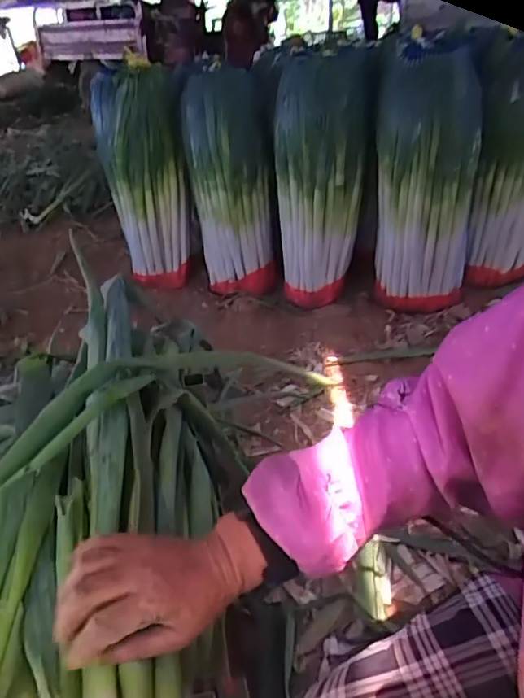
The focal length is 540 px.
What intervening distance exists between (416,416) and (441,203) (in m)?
1.233

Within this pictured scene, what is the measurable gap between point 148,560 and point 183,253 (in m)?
1.797

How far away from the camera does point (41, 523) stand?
0.470 meters

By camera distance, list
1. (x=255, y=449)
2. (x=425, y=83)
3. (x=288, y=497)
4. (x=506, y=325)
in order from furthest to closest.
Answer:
(x=425, y=83), (x=255, y=449), (x=288, y=497), (x=506, y=325)

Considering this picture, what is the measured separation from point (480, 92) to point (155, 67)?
99.9 cm

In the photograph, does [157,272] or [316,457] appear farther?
[157,272]

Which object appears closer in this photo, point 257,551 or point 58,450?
point 257,551

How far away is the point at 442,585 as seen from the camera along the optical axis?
2.930ft

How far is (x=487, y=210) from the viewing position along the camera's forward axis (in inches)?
62.07

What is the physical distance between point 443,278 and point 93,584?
1.487 meters

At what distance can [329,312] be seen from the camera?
1684 mm

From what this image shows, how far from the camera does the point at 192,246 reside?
1.958m

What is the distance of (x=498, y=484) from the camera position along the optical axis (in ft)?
1.227

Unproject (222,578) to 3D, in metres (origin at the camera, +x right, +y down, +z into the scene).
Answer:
(-0.030, 0.172, 0.402)

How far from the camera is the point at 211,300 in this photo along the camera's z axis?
182.3cm

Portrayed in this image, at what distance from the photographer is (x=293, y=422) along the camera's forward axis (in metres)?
1.313

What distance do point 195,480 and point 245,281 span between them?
4.294 ft

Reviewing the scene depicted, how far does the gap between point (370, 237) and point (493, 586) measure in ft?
5.033

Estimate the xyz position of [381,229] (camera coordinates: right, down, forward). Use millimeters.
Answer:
(357, -357, 1605)

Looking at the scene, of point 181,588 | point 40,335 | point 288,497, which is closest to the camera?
point 181,588

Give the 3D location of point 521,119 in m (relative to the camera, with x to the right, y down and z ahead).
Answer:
(0.702, -0.621, 1.451)

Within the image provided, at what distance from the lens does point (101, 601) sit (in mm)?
372

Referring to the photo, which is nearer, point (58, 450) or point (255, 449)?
point (58, 450)
